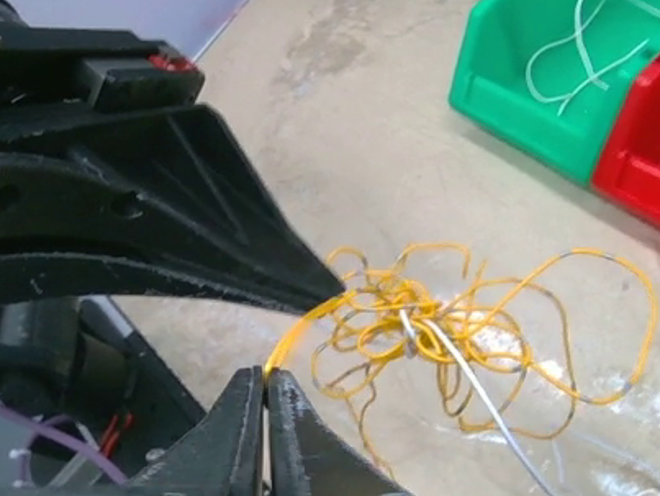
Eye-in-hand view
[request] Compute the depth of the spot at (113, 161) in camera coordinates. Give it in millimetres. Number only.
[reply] 181
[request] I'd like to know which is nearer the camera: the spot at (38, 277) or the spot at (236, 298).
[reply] spot at (38, 277)
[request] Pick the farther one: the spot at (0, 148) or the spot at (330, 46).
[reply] spot at (330, 46)
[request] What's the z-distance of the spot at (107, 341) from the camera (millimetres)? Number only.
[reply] 526
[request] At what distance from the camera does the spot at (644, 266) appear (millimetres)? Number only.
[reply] 391
